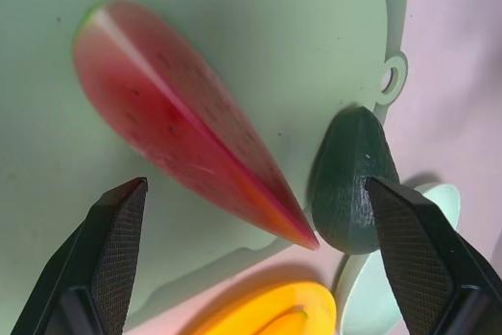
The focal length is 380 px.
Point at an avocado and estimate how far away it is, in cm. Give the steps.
Pixel: (353, 153)
Edge pixels: (333, 246), (374, 116)
Size in pixels = sqrt((374 - 333)^2 + (246 - 116)^2) = 136 px
True size: about 8.5 cm
Distance from the camera = focal length * true size / size in pixels = 380 * 8.5 / 136 = 23.8 cm
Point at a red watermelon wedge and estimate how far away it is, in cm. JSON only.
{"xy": [149, 83], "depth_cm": 11.4}
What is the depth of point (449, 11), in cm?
26.4
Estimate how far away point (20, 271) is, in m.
0.158
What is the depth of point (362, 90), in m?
0.238
